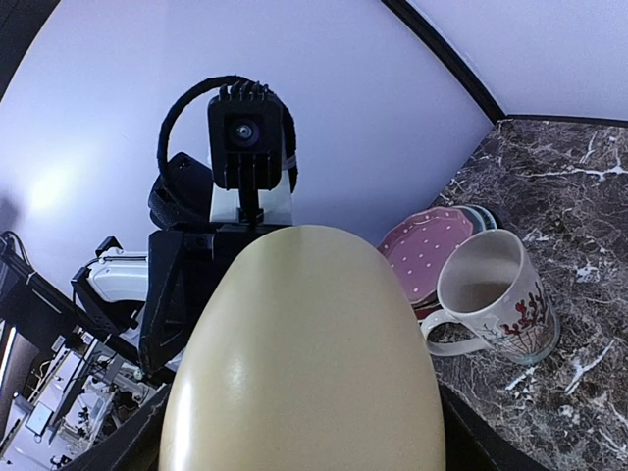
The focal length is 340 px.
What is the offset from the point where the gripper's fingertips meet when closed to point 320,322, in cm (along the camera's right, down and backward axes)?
(0.3, -3.3, 1.9)

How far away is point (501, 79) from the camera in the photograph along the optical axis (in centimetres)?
55.4

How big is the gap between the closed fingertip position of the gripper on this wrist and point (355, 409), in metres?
0.041

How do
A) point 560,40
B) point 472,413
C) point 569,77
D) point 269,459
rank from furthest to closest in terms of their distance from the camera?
1. point 569,77
2. point 560,40
3. point 472,413
4. point 269,459

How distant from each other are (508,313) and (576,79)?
431 millimetres

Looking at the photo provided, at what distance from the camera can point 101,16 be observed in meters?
0.510

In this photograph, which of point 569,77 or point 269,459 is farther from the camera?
point 569,77

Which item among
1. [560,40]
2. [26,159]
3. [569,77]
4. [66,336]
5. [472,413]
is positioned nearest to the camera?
[472,413]

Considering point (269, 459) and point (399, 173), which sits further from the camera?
point (399, 173)

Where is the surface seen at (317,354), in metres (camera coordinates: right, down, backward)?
(0.003, 0.024, -0.067)

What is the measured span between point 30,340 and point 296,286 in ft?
3.335

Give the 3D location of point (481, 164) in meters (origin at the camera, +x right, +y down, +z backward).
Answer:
(0.350, -0.143, -0.596)

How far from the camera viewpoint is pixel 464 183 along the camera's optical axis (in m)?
0.607

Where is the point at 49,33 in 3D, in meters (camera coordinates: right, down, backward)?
(-0.562, -0.446, -0.497)

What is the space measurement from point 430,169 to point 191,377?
719mm

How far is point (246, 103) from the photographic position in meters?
0.148

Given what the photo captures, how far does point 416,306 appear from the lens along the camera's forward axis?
0.433 meters

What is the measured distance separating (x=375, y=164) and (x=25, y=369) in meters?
5.429

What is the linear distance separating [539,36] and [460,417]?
56.8 cm

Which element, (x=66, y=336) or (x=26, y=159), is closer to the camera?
(x=26, y=159)

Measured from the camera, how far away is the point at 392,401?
61mm

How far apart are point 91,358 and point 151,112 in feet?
2.359

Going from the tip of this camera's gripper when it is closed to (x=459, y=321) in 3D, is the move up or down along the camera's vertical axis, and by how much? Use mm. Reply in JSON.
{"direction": "down", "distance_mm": 24}

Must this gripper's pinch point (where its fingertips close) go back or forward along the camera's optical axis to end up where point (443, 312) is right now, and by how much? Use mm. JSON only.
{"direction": "forward", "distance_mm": 202}

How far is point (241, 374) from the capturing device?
0.063 metres

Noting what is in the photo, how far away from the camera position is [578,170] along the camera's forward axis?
37.1 centimetres

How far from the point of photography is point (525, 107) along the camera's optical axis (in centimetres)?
55.5
